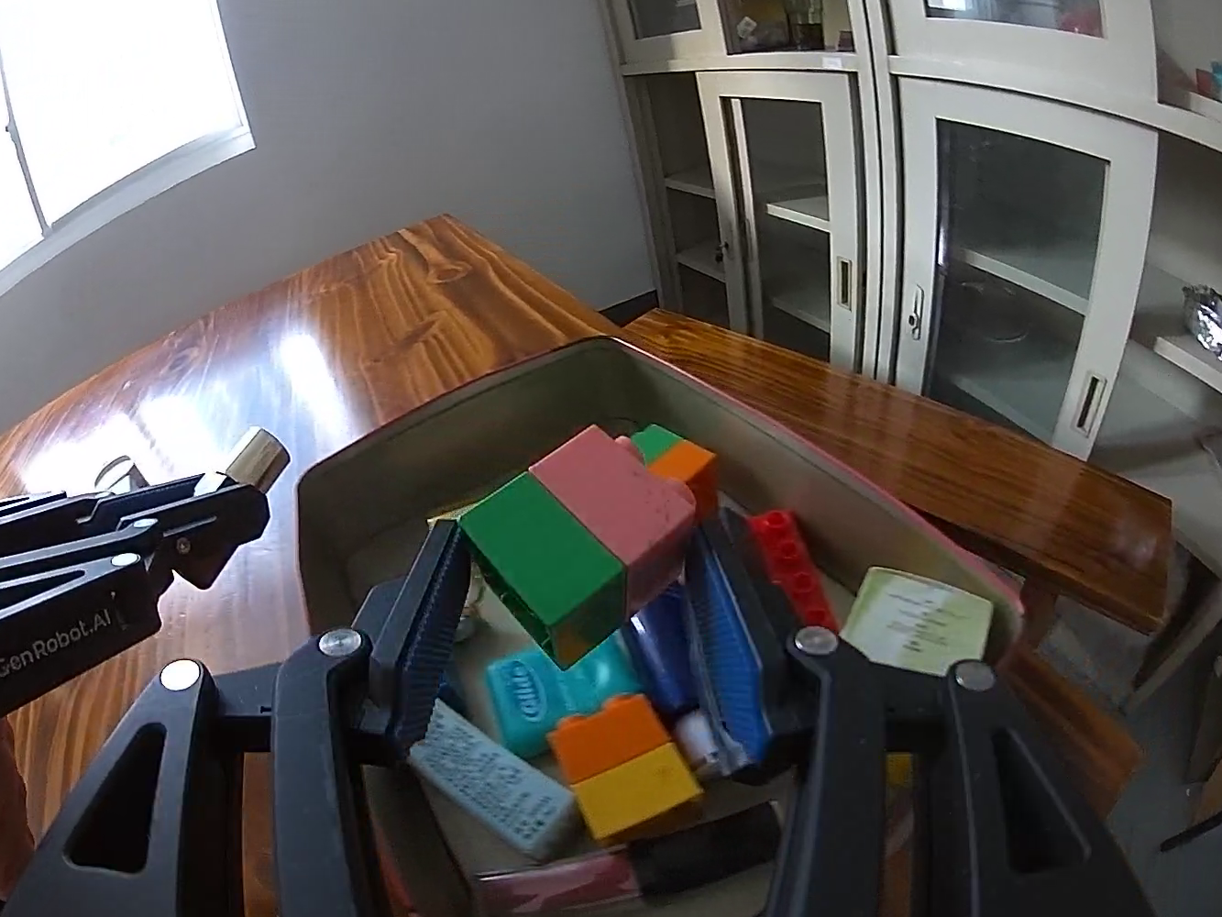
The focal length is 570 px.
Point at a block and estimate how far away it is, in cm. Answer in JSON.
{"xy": [558, 580], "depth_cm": 10.1}
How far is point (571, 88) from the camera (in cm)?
135.3
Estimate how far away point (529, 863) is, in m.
0.135
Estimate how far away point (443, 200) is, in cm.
135.8
